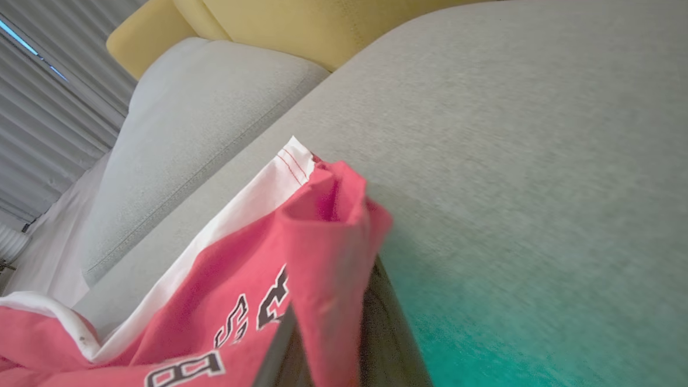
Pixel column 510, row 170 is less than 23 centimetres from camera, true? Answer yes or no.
Yes

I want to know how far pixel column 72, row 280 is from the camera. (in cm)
About 134.1 centimetres

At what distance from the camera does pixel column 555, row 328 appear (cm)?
About 8.9 centimetres

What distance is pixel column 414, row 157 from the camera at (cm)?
About 17.2 centimetres

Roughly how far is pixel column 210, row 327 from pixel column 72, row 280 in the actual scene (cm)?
About 177.0 centimetres

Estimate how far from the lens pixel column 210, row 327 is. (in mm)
About 153 millimetres

